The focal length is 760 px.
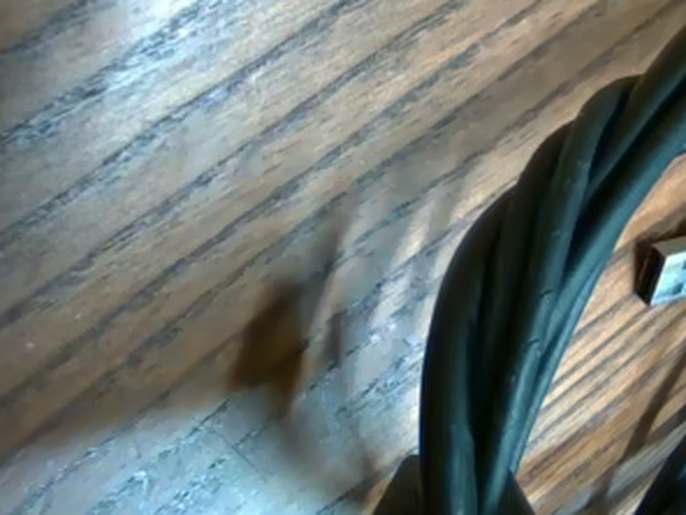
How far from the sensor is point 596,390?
0.139 metres

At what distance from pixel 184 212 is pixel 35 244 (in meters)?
0.016

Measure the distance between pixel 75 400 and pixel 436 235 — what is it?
5.2cm

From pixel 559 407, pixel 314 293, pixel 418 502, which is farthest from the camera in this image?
pixel 559 407

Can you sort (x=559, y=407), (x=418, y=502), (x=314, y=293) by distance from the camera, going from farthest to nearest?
(x=559, y=407) → (x=314, y=293) → (x=418, y=502)

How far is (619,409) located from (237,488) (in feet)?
0.253

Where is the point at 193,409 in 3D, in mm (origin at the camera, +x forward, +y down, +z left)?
(103, 20, 19)

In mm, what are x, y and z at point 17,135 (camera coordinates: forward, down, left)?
(84, -13, 33)

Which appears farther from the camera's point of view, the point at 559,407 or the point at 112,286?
the point at 559,407

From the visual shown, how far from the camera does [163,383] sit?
10.0 centimetres

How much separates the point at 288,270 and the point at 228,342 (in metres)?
0.012

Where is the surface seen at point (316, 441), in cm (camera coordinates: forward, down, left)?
(11.4, 2.7, 0.3)

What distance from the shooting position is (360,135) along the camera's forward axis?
100 mm

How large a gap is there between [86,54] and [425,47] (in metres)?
0.042

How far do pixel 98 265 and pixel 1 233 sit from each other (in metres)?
0.010

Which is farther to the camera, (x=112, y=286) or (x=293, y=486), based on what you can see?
(x=293, y=486)

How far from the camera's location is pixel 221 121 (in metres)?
0.092

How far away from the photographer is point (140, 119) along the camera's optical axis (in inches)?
3.48

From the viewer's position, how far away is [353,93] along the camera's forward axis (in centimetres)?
9.8

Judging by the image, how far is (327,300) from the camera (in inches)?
4.19

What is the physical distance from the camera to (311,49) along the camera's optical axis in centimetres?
9.4

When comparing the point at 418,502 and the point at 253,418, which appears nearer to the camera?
the point at 418,502

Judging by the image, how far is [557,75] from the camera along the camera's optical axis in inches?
4.37
